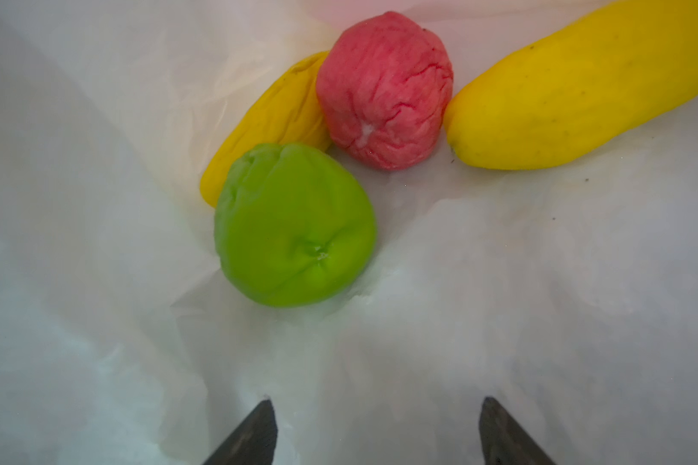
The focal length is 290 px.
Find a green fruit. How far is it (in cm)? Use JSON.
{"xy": [295, 225], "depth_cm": 12.1}
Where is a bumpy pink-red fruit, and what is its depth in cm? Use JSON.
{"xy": [384, 89], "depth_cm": 13.2}
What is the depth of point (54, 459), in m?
0.164
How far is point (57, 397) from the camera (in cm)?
18.1
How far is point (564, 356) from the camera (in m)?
0.118
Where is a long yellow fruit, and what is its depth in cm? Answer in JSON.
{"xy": [593, 84], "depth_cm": 11.7}
